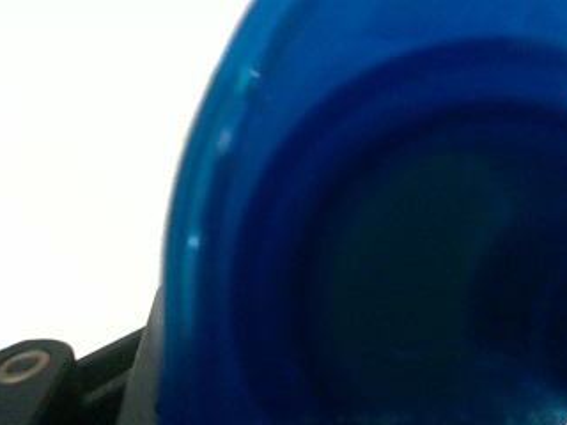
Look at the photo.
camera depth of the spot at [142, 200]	233 mm
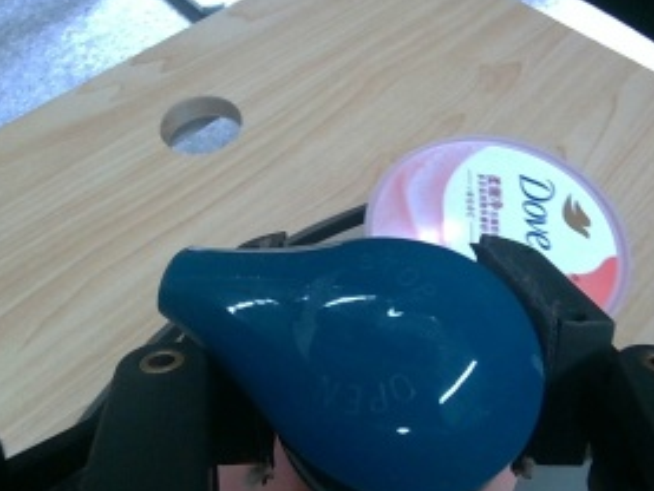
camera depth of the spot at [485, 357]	69 mm
